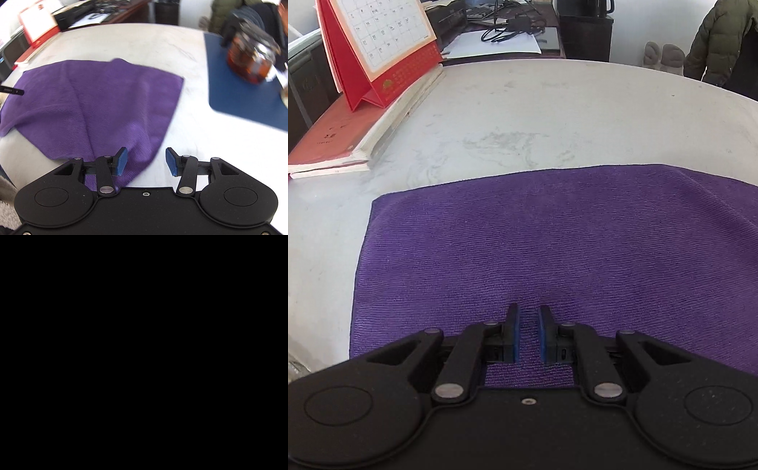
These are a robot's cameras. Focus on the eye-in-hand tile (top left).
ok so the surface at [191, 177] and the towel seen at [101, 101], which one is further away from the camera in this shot The towel seen at [101, 101] is the farther one.
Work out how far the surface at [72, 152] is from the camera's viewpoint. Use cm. 19.4 cm, roughly.
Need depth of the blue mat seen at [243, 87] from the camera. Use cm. 25.2 cm, roughly.
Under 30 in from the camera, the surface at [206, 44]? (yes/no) Yes
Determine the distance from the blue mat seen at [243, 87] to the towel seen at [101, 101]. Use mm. That's roughly 320 mm.
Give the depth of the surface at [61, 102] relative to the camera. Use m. Close to 0.255 m.
